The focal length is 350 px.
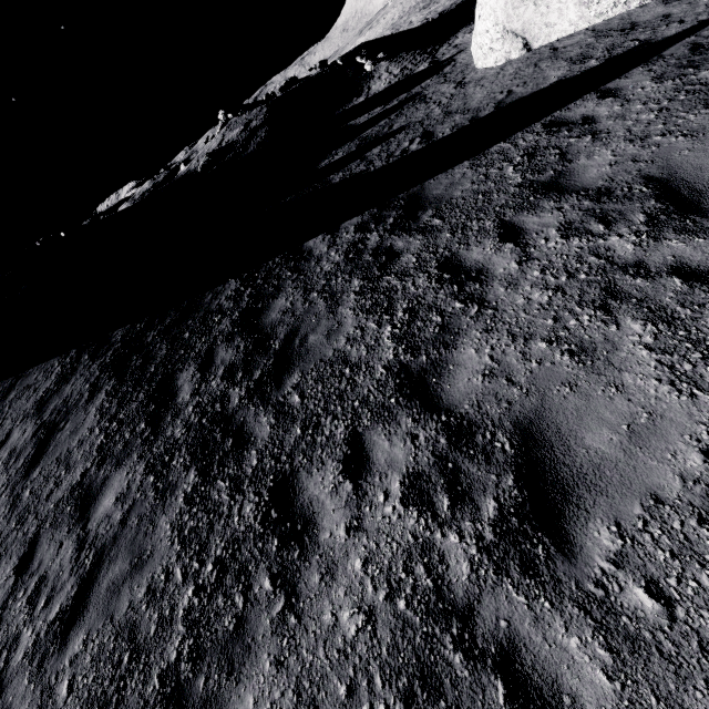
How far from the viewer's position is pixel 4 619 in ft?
16.8

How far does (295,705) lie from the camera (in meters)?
2.97

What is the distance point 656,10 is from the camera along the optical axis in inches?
318

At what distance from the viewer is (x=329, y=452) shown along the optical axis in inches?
174

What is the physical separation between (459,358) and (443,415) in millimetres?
817

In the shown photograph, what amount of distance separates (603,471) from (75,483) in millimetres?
7890

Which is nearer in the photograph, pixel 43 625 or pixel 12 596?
pixel 43 625

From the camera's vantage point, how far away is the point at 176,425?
20.0ft

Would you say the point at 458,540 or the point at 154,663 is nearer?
the point at 458,540

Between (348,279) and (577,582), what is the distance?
17.6 ft

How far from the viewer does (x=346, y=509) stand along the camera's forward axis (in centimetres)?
387

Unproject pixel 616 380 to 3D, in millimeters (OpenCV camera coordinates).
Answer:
(2515, 250, 3402)

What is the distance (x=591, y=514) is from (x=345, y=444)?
2544 mm

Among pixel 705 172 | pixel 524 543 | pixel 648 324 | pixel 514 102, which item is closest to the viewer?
pixel 524 543

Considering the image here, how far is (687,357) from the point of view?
3.24m

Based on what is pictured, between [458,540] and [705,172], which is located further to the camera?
[705,172]

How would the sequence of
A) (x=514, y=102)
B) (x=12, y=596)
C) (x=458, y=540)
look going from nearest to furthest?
1. (x=458, y=540)
2. (x=12, y=596)
3. (x=514, y=102)

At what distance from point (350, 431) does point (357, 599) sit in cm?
177

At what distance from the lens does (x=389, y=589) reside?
319 centimetres

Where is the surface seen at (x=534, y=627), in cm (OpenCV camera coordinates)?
(132, 200, 260)

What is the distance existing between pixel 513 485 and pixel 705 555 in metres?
1.26

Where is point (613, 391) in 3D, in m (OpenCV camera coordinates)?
(2.45, 0.35, 3.35)

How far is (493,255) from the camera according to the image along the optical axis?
530 cm
